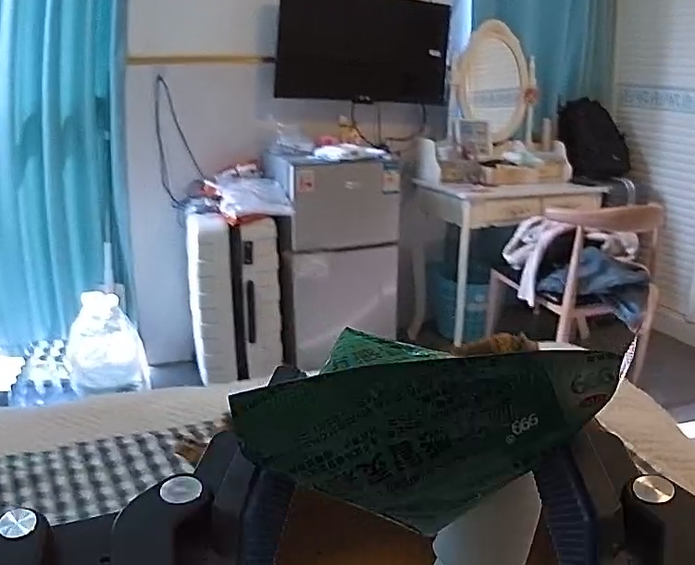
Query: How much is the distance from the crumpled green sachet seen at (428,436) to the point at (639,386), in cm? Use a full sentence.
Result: The 3D distance between the crumpled green sachet seen at (428,436) and the point at (639,386) comes to 226.7 centimetres.
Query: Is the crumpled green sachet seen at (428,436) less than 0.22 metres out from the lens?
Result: yes
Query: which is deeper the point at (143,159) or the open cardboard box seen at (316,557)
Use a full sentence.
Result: Given the point at (143,159) and the open cardboard box seen at (316,557), the farther one from the lens is the point at (143,159).
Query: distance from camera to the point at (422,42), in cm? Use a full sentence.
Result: Seen from the camera, the point at (422,42) lies at a depth of 218.1 centimetres.
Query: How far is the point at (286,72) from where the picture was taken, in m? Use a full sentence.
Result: Seen from the camera, the point at (286,72) lies at a depth of 2.013 metres.
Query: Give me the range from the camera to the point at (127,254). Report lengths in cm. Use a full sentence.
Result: The point at (127,254) has a depth from the camera of 206.7 centimetres.
